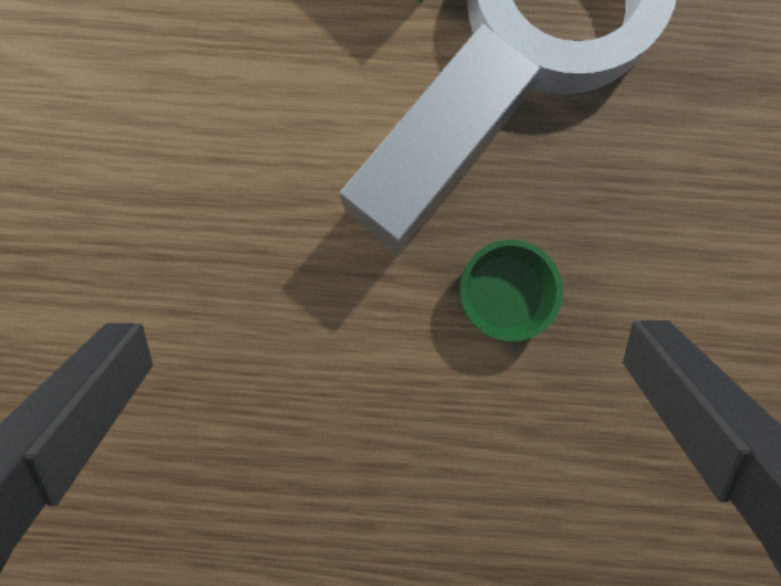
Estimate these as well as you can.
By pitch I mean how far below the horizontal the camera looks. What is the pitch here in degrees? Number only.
85
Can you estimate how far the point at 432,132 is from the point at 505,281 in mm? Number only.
91
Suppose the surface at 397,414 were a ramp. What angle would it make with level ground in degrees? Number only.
0
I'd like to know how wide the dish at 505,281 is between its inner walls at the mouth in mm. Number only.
48
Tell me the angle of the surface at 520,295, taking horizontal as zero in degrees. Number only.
0
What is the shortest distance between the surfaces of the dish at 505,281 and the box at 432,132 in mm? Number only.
33
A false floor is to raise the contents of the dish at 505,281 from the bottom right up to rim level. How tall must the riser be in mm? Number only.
14
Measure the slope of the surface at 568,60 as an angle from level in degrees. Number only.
0
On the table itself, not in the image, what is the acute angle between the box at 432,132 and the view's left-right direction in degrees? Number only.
51
